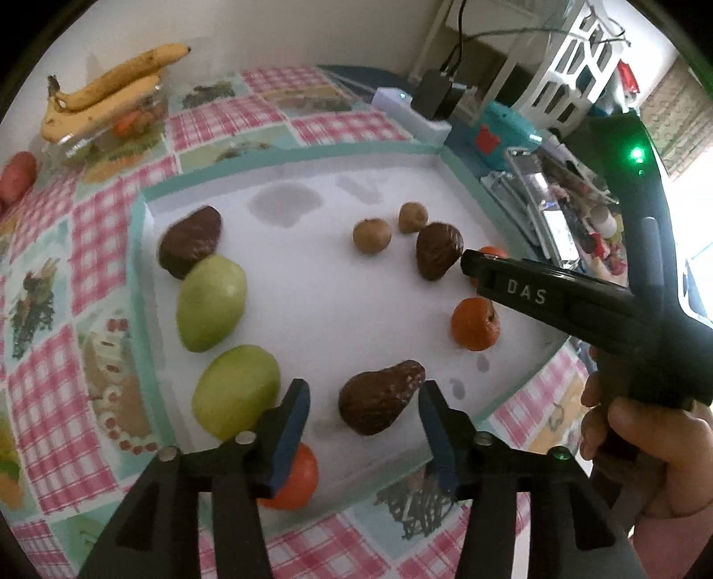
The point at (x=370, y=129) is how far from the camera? The point at (x=370, y=129) appears at a camera distance of 25.9 cm.
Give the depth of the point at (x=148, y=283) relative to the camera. The point at (x=148, y=283) appears at a camera distance of 13.7 cm.
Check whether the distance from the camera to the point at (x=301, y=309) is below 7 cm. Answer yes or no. no
